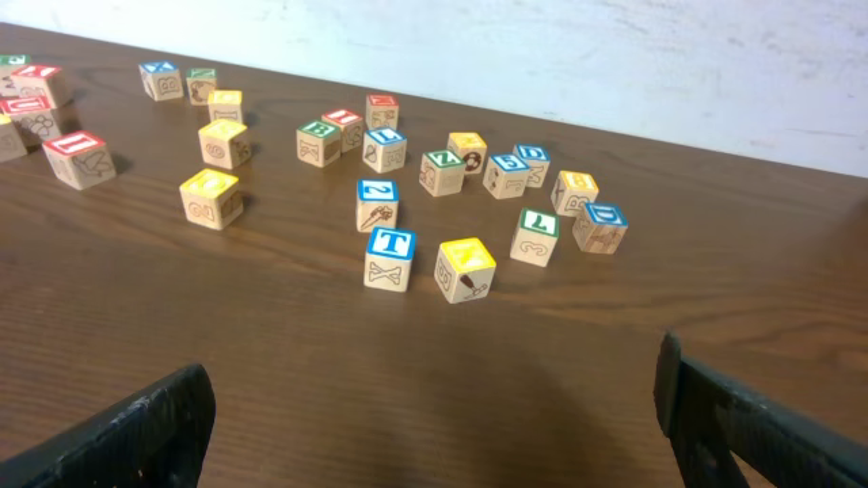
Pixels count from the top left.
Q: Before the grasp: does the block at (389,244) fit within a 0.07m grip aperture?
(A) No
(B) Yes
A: B
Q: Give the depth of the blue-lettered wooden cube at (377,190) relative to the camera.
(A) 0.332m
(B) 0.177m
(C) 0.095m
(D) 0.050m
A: A
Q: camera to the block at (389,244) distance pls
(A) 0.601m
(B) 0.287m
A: B
